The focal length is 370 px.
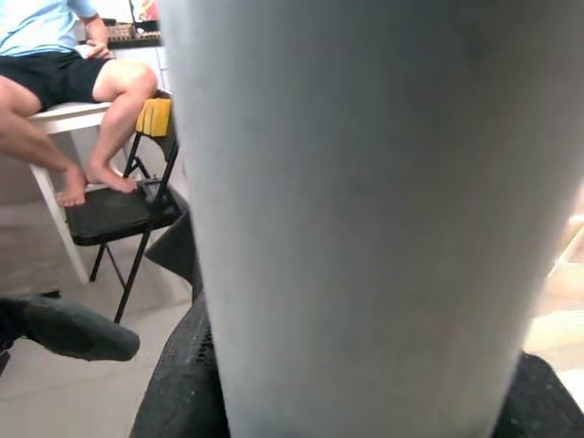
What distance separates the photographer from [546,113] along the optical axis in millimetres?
43

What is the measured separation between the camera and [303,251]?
0.050 metres

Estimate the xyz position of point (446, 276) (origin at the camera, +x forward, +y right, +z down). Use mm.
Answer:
(50, 21, 8)

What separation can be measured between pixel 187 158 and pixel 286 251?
0.020 metres

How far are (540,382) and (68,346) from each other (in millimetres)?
191

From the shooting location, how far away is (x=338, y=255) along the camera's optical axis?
50 millimetres

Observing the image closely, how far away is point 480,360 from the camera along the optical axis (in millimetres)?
59

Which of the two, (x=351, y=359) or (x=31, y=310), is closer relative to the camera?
(x=351, y=359)

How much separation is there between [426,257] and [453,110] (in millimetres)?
19

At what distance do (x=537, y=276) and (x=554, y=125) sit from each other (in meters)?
0.024

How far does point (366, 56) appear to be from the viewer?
40mm

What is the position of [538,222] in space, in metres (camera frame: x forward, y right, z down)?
(0.050, 0.033, 0.001)

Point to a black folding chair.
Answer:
[115,210]

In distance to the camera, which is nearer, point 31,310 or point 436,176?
point 436,176

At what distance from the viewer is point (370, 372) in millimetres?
57

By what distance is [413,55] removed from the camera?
4.0 centimetres

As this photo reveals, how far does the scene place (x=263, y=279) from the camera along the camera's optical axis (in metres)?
0.054

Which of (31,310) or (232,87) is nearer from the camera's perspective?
(232,87)
